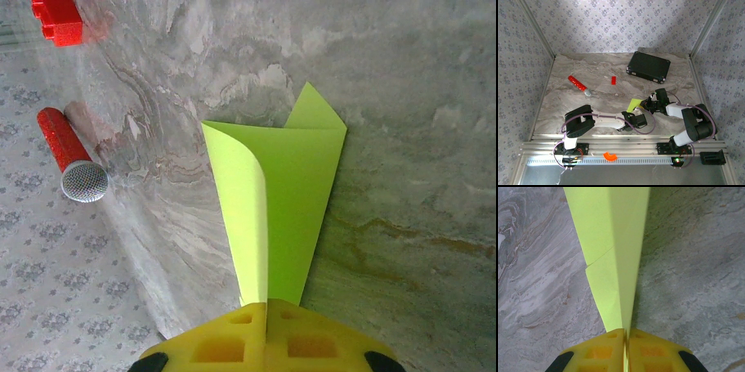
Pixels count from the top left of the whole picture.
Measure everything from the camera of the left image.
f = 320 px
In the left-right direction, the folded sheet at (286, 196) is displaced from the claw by 0.6 cm right.
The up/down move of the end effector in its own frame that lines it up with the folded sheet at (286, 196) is 3.1 cm up.
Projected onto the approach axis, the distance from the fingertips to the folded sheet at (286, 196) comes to 1.6 cm.
